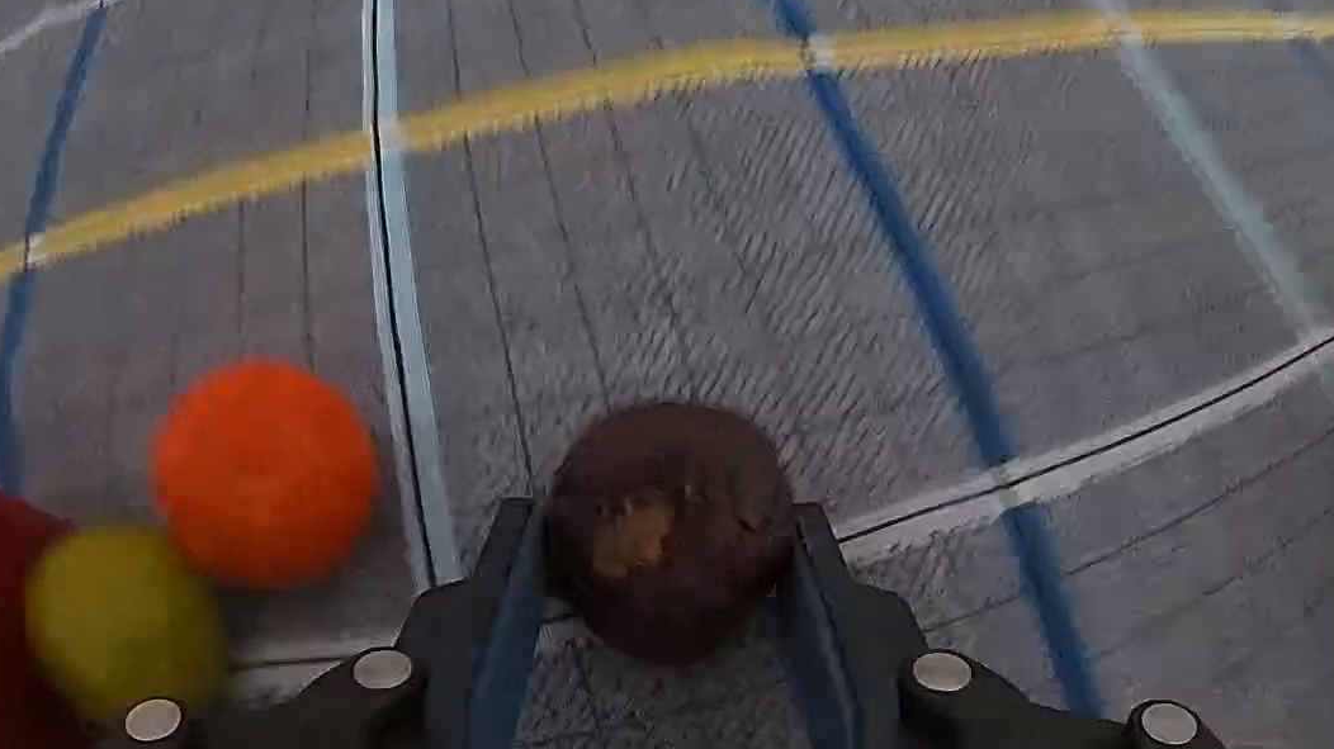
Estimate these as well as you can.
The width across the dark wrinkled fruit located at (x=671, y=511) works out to 3.5 centimetres.
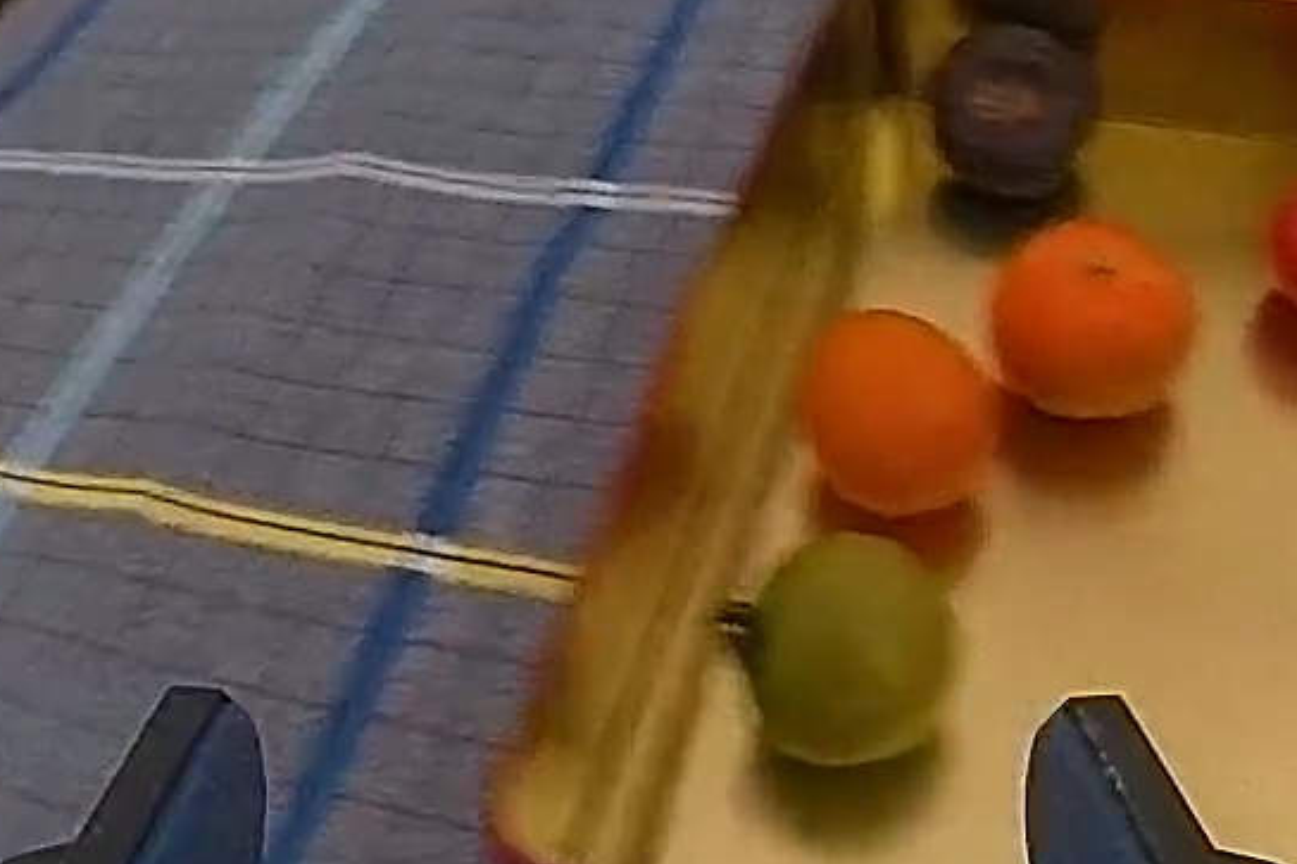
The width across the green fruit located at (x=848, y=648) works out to 3.3 centimetres.
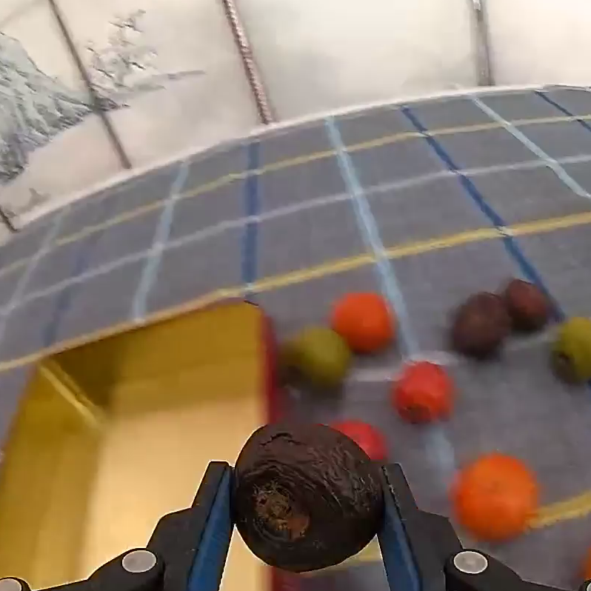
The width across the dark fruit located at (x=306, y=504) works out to 3.6 centimetres.
